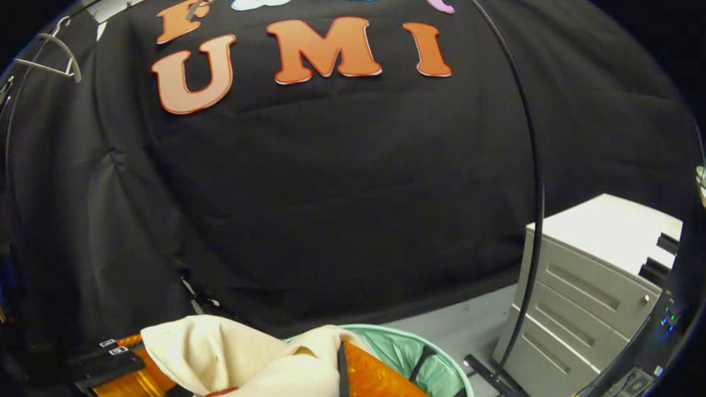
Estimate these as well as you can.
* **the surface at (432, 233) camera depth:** 0.900 m
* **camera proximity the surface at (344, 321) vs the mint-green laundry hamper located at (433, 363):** the mint-green laundry hamper located at (433, 363)
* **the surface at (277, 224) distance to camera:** 0.812 m
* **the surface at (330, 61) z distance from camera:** 0.770 m
